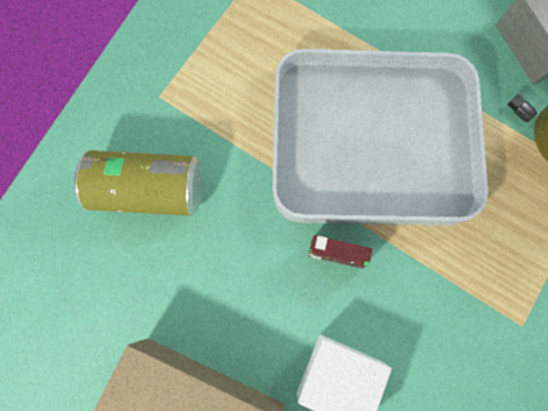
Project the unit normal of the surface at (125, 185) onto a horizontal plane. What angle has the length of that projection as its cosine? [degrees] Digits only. 71
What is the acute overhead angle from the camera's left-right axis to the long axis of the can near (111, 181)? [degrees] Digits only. 4
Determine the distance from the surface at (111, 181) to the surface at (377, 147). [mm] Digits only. 301
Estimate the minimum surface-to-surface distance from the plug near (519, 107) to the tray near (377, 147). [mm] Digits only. 46
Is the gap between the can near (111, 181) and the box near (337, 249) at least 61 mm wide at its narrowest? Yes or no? yes
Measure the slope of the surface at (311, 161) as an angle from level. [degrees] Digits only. 0
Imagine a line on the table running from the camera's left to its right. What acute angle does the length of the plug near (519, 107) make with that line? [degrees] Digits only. 46
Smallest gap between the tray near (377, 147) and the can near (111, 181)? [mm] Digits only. 81
